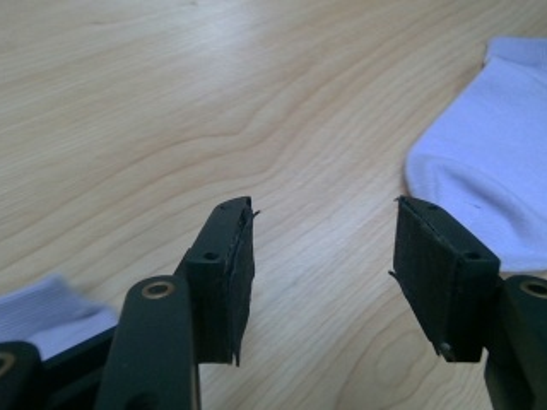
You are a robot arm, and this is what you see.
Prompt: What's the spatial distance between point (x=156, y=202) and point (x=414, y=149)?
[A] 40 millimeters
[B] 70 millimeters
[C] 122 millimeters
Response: C

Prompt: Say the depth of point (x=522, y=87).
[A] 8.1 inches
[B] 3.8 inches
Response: A

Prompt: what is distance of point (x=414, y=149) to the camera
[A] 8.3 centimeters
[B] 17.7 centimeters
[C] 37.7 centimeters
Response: B

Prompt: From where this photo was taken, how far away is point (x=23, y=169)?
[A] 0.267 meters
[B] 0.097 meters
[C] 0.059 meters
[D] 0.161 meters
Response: D

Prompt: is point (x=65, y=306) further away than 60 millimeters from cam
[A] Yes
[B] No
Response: A

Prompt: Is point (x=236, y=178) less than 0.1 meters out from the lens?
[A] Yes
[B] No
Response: B

